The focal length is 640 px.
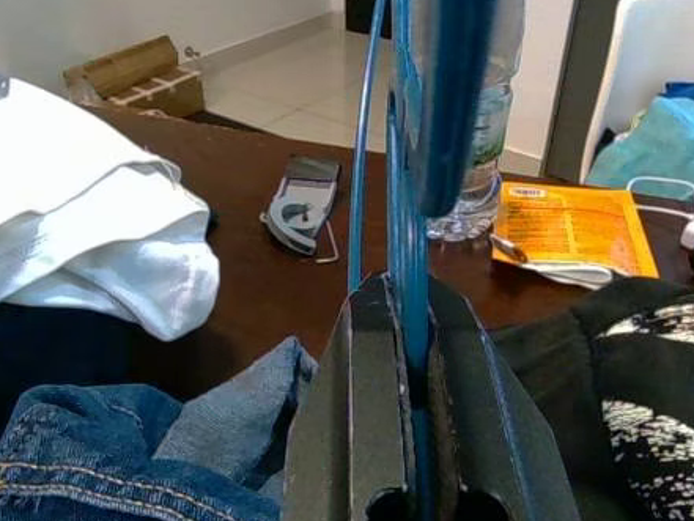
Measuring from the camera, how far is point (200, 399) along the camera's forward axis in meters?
0.322

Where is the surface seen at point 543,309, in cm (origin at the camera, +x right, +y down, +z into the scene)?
(13.3, 3.2, 43.4)

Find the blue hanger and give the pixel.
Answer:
(465, 25)

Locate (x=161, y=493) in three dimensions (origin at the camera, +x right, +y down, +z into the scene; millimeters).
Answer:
(-51, 63, 179)

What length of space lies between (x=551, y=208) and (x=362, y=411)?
1.567ft

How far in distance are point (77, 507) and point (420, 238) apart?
14.6 centimetres

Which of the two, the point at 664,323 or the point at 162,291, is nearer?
the point at 664,323

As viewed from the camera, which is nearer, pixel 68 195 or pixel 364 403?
pixel 364 403

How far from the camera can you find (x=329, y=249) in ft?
1.593

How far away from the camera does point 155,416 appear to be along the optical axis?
0.282m

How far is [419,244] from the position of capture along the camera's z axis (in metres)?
0.085

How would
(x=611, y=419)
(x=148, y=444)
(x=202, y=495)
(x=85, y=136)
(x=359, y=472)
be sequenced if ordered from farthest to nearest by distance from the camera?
(x=85, y=136), (x=148, y=444), (x=611, y=419), (x=202, y=495), (x=359, y=472)

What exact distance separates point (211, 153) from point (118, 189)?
30.5 centimetres

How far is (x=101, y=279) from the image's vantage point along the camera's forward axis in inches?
11.70

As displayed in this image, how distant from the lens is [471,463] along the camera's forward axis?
0.068m

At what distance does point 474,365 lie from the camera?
80 mm

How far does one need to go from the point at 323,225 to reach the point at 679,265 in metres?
0.267

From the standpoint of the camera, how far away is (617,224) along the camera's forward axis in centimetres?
49.7
